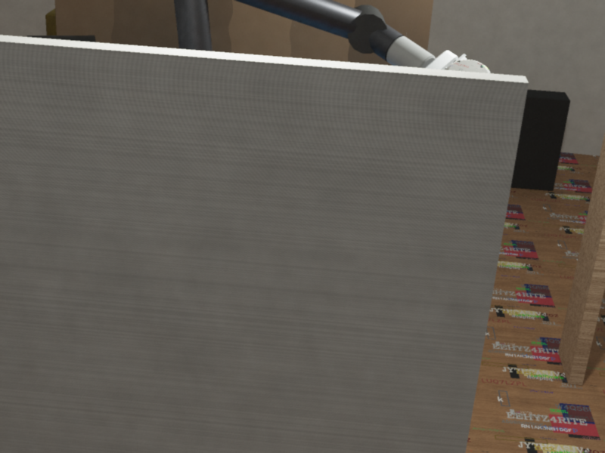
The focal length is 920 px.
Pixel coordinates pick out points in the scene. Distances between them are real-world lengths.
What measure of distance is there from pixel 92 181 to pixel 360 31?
0.878 meters

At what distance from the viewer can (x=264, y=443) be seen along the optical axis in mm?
943

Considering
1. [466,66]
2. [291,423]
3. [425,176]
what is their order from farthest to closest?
[466,66] > [291,423] > [425,176]

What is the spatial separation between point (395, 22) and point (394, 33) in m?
0.299

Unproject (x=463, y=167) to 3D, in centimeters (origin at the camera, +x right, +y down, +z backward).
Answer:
(14.0, -5.2, -79.8)

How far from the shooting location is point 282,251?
2.779 feet

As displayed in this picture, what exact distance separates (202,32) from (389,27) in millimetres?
339

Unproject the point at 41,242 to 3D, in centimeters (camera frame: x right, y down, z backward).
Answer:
(-24.5, 1.5, -86.3)

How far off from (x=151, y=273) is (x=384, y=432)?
28.5 cm

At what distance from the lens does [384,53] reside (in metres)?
1.599

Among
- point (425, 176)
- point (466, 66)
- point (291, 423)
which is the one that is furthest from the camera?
point (466, 66)

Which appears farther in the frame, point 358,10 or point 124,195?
point 358,10

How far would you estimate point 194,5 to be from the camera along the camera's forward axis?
57.62 inches

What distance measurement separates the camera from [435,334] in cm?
87.3

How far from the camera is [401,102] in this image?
2.552 ft

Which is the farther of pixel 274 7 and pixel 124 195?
pixel 274 7

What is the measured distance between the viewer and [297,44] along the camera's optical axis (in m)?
1.917

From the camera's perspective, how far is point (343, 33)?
160.4 centimetres

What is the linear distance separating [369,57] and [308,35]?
5.28 inches

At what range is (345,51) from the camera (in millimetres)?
1916

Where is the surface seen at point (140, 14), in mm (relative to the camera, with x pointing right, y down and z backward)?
(-338, -442, -1916)

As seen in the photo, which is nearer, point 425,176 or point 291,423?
point 425,176

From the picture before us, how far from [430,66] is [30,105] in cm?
90.7
